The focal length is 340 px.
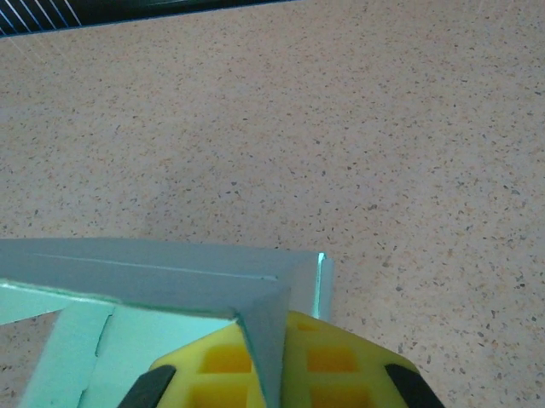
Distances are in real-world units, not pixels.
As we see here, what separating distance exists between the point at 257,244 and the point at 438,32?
0.284 metres

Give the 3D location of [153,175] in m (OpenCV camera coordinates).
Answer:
(-0.101, -0.024, 0.284)

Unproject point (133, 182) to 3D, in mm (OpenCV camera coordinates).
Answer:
(-118, -18, 283)

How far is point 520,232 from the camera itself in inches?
8.73

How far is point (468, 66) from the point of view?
305 mm

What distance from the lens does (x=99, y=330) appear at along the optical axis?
0.702 ft

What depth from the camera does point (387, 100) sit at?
0.295 metres

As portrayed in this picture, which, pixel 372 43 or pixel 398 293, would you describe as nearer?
pixel 398 293

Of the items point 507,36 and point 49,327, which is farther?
point 507,36

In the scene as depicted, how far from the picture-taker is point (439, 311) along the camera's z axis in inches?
8.00

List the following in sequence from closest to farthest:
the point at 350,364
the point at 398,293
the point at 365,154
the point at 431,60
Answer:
the point at 350,364
the point at 398,293
the point at 365,154
the point at 431,60

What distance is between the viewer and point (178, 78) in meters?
0.345

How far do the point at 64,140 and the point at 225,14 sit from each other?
0.231 m

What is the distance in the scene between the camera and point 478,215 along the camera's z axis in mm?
231

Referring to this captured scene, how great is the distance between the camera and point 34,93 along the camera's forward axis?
36.3 cm

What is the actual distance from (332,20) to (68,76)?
29.8cm

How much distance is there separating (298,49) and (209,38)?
10.4 cm
